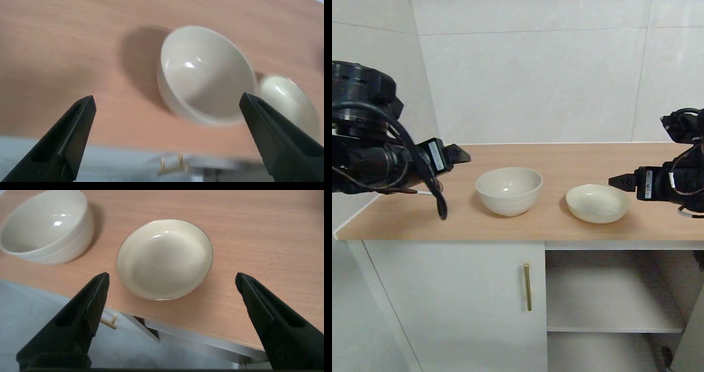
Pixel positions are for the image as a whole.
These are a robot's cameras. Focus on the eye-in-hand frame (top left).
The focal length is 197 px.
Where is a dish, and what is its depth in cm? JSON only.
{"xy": [291, 101], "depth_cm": 38.0}
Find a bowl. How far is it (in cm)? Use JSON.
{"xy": [206, 74], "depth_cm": 30.2}
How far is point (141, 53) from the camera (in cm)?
28.1
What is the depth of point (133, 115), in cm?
23.5
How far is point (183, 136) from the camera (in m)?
0.250
